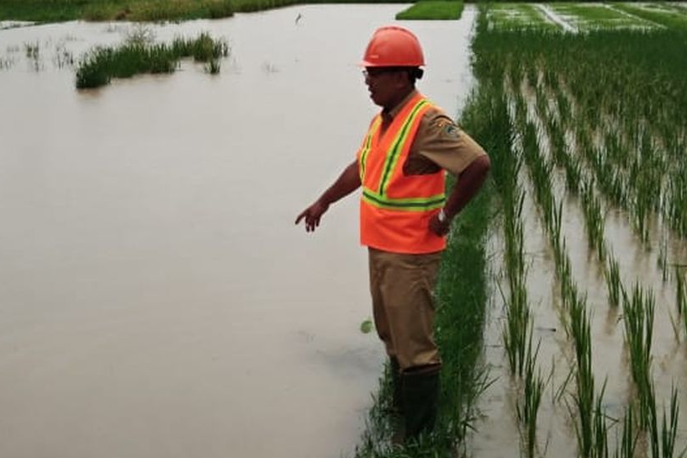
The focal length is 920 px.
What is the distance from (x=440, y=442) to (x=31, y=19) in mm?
23787

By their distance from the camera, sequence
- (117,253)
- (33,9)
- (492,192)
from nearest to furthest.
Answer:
(117,253), (492,192), (33,9)

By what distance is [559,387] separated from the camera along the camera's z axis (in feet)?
11.2

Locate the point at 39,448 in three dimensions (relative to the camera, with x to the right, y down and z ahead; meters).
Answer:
(-1.00, 0.72, 3.01)

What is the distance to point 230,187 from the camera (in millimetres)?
6690

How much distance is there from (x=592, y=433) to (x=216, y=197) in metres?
3.90

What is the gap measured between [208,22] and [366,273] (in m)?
19.9

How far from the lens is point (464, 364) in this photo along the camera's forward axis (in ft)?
11.1

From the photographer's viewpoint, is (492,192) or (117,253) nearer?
(117,253)

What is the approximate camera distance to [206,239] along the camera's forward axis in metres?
5.39

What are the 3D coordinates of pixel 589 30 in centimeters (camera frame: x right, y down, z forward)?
(470, -379, 1756)

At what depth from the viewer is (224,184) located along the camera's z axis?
6.77 metres

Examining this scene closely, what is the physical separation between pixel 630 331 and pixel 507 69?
8.56 meters

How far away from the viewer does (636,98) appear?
354 inches

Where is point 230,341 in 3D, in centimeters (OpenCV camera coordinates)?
(-49, 48, 395)

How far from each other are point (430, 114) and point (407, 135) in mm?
83

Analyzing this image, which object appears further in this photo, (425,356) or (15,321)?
(15,321)

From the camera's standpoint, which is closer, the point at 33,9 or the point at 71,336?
the point at 71,336

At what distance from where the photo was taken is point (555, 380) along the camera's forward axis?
137 inches

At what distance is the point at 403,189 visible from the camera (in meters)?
2.61

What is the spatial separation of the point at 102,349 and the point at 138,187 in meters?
2.96

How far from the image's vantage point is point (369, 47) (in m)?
2.58

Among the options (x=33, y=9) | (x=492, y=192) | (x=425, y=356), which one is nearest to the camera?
(x=425, y=356)
